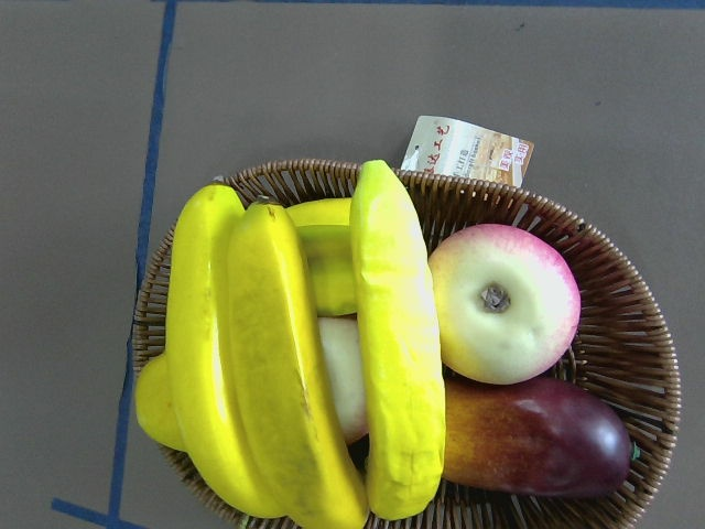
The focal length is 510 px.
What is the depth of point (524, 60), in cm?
30.5
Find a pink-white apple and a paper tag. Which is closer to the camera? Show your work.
Pink-white apple: pixel (505, 289), depth: about 23.5 cm
Paper tag: pixel (446, 146), depth: about 30.8 cm
Depths: 23.5 < 30.8
Closer to the camera: pink-white apple
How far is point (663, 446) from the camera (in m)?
0.25
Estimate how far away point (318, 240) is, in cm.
26.4
